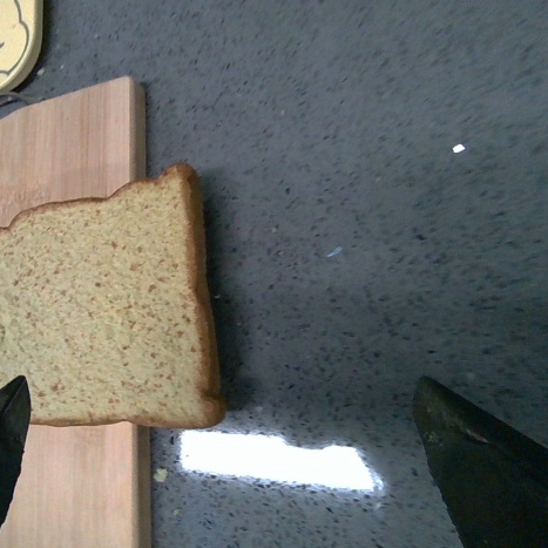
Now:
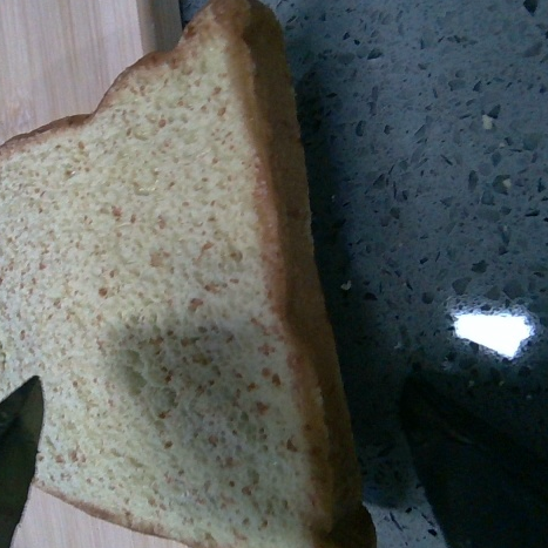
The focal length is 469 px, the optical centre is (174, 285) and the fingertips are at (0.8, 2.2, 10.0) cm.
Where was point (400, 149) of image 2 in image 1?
[243, 237]
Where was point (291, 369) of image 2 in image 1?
[195, 313]
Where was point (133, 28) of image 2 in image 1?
[125, 164]
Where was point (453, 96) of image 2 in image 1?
[263, 218]
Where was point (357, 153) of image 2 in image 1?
[225, 237]
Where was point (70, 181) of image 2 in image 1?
[87, 228]
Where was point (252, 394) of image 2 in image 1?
[176, 327]
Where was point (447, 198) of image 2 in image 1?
[260, 258]
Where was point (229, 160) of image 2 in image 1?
[176, 225]
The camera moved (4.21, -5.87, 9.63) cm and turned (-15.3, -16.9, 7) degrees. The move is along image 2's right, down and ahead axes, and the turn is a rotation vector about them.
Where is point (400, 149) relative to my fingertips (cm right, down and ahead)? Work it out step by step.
In image 1: (243, 237)
Lens distortion: small
Without the rotation = (243, 237) rotated by (15.3, 16.9, -7) degrees = (391, 72)
Disparity in y = 72 − 149 = -77 px
Pixels from centre = 72 − 285 = -213 px
Depth = (focal length × move down − pixels from centre × move ahead) / disparity = (469 × (-5.87) − (-213) × 9.63) / (-77) = (-2753.03 − (-2051.19)) / (-77) = -701.84 / (-77) = 9.1 cm
Right of the camera = (x − centre x) × depth / focal length = (400 − 174) × 9.1 / 469 = 4.4 cm
Down from the camera = (y − centre y) × depth / focal length = (149 − 285) × 9.1 / 469 = -2.6 cm
Offset = (right, down, depth) − fingertips = (4.4, -2.6, 9.1) − (0.8, 2.2, 10.0) = (3.6, -4.8, -0.9) cm
Would the fingertips close on that exact spot? no
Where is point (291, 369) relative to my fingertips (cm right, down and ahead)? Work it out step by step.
In image 1: (195, 313)
Lens distortion: small
Without the rotation = (195, 313) rotated by (15.3, 16.9, -7) degrees = (338, 171)
Disparity in y = 171 − 369 = -198 px
Pixels from centre = 171 − 285 = -114 px
Depth = (focal length × move down − pixels from centre × move ahead) / disparity = (469 × (-5.87) − (-114) × 9.63) / (-198) = (-2753.03 − (-1097.82)) / (-198) = -1655.21 / (-198) = 8.4 cm
Right of the camera = (x − centre x) × depth / focal length = (291 − 174) × 8.4 / 469 = 2.1 cm
Down from the camera = (y − centre y) × depth / focal length = (369 − 285) × 8.4 / 469 = 1.5 cm
Offset = (right, down, depth) − fingertips = (2.1, 1.5, 8.4) − (0.8, 2.2, 10.0) = (1.3, -0.7, -1.6) cm
Would the fingertips close on that exact spot? maybe
